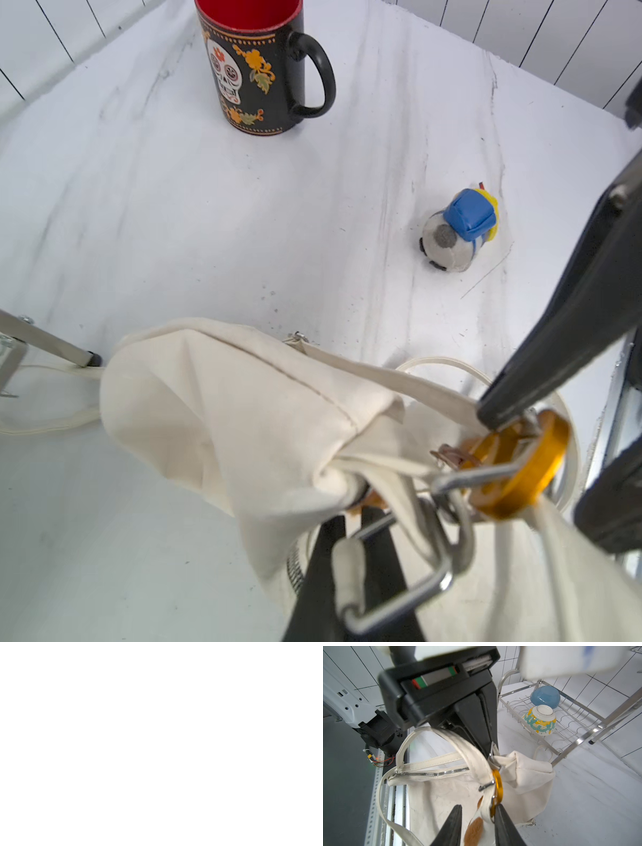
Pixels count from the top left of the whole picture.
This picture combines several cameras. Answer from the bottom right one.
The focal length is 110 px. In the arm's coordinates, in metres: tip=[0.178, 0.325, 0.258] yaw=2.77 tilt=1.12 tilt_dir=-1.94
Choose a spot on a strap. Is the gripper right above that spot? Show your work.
Strap: at (474, 757)
Spot straight below the gripper: (478, 809)
Offset right in the image ~ -0.004 m
Offset up in the image ~ 0.032 m
Image right, in the arm's axes = (cos(yaw), sin(yaw)) = (cos(2.77), sin(2.77)) = (-0.932, 0.363)
Image up, in the arm's axes = (-sin(yaw), cos(yaw)) = (-0.363, -0.932)
Move = offset right * image right + offset up * image up = -0.004 * (-0.932, 0.363) + 0.032 * (-0.363, -0.932) = (-0.008, -0.031) m
New position = tip + move = (0.178, 0.325) + (-0.008, -0.031) = (0.170, 0.294) m
Length of the move = sqrt((-0.008)**2 + (-0.031)**2) = 0.032 m
Lined up (within 0.02 m)? 0.032 >= 0.02, so no
